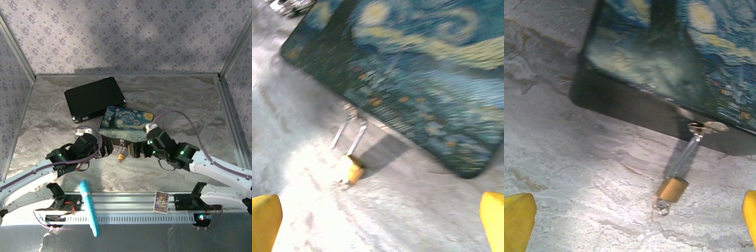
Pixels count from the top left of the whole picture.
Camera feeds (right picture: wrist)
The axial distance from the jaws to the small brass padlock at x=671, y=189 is 9.3 centimeters.
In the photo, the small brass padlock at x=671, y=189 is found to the right of the gripper.
